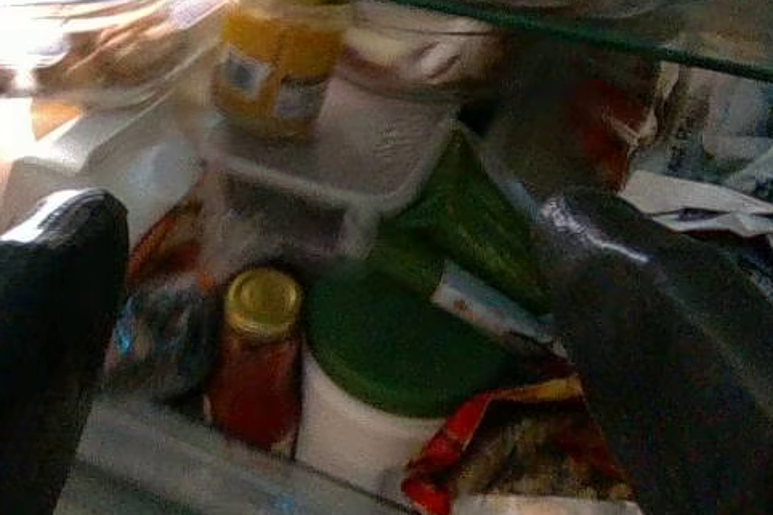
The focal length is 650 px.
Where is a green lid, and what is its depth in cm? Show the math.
Location: (392, 350)
Opposite edges: (307, 300), (470, 395)
Size in the image = sqrt((470 - 307)^2 + (395 - 300)^2) = 189 px
True size: about 8.8 cm
Depth = focal length * true size / size in the image = 650 * 8.8 / 189 = 30.3 cm
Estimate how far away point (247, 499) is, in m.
0.38
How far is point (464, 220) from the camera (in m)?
0.31
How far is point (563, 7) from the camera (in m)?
0.16
